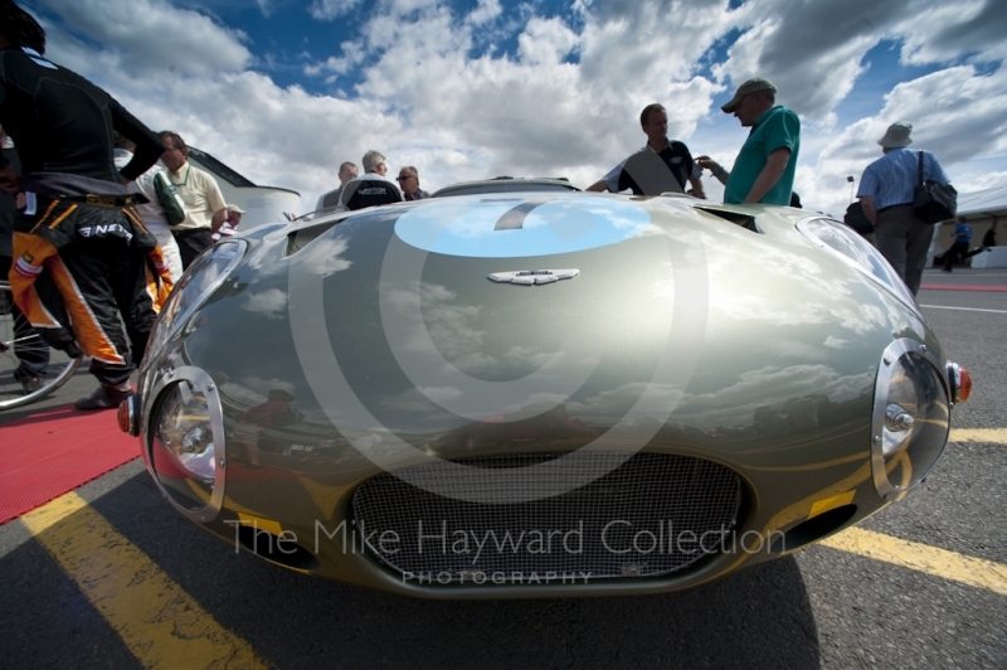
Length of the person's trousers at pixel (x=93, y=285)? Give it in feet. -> 3.1 ft
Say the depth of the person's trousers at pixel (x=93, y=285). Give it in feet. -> 9.4 ft
